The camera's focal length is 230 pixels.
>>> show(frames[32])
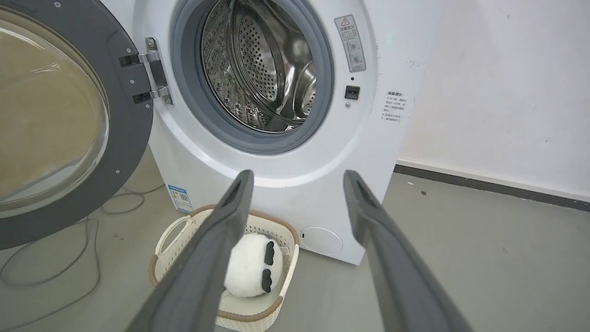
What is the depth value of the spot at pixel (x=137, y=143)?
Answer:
About 481 millimeters
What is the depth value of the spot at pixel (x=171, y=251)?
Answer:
About 525 millimeters
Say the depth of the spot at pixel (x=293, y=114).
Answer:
About 850 millimeters
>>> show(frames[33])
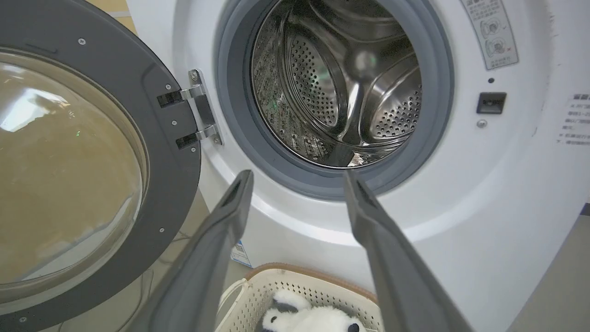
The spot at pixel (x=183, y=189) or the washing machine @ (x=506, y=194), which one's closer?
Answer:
The washing machine @ (x=506, y=194)
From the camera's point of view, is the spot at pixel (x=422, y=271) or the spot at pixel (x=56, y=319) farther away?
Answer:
The spot at pixel (x=56, y=319)
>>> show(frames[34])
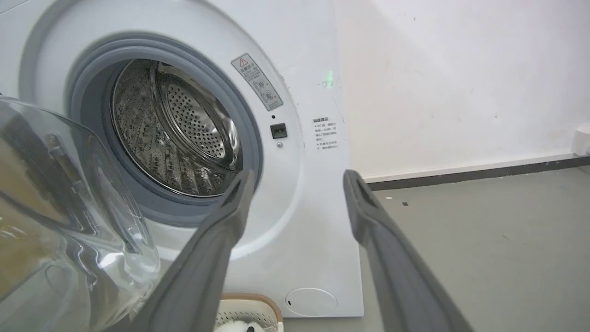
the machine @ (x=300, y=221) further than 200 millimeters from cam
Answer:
Yes
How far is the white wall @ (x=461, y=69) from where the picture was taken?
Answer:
About 668 millimeters
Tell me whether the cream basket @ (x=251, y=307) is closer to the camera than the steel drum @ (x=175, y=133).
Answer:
Yes
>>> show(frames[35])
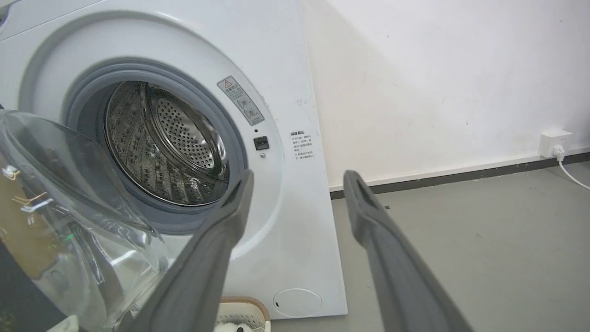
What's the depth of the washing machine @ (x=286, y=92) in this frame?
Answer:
About 319 millimeters
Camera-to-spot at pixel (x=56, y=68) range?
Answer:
About 332 millimeters
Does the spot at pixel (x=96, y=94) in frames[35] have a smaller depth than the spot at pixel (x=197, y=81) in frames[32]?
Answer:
Yes
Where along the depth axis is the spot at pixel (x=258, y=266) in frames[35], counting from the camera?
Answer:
About 474 millimeters
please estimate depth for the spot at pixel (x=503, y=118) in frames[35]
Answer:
About 775 millimeters
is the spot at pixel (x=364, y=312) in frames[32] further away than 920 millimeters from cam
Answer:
No
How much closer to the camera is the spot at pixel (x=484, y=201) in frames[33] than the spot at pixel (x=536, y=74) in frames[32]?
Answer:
366 millimeters
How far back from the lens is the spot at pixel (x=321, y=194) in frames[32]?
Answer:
About 504 millimeters
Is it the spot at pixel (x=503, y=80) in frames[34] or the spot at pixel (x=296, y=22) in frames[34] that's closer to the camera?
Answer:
The spot at pixel (x=296, y=22) in frames[34]
